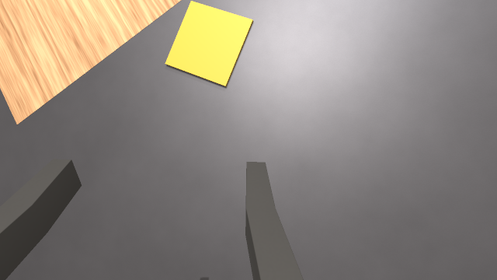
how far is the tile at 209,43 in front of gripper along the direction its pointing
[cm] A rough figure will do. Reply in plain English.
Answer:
Along where the gripper points, the separation between its tips and the tile at 209,43 is 21 centimetres.
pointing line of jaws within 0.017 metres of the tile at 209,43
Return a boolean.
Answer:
True
